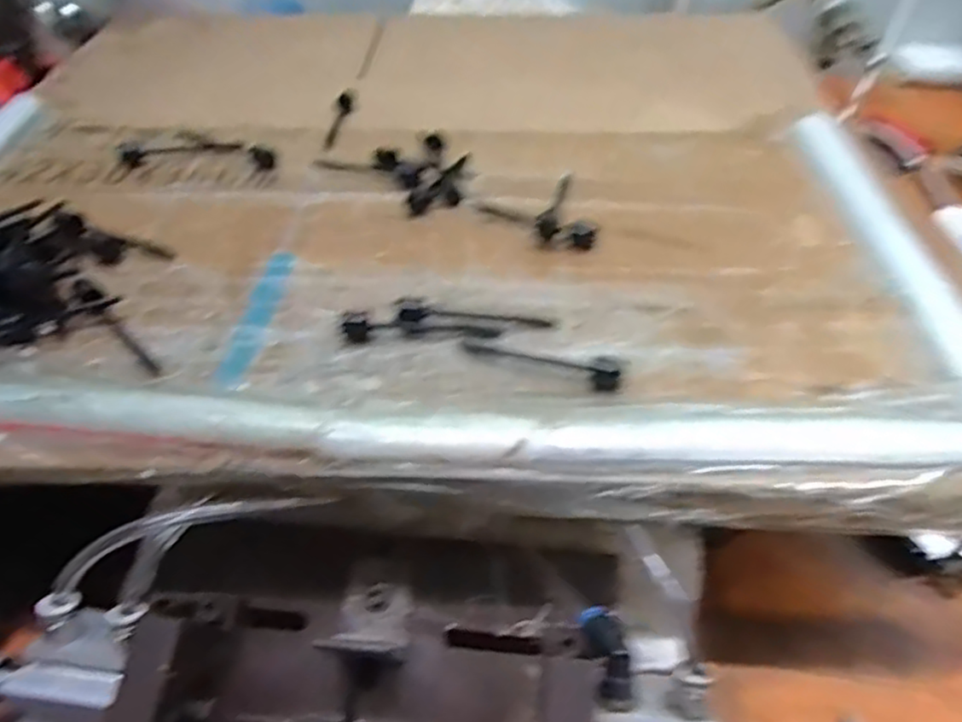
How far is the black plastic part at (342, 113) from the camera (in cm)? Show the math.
Edge pixels: (347, 89), (331, 148)
Real size ~ 5.0 cm
Size in the image = sqrt((347 - 331)**2 + (148 - 89)**2) = 61 px
Focal length ~ 680 px
Depth = focal length * real size / size in the image = 680 * 5.0 / 61 = 55.7 cm
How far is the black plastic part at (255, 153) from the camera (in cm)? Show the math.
Edge pixels: (118, 155), (276, 156)
Real size ~ 11.7 cm
Size in the image = sqrt((276 - 118)**2 + (156 - 155)**2) = 158 px
Depth = focal length * real size / size in the image = 680 * 11.7 / 158 = 50.4 cm
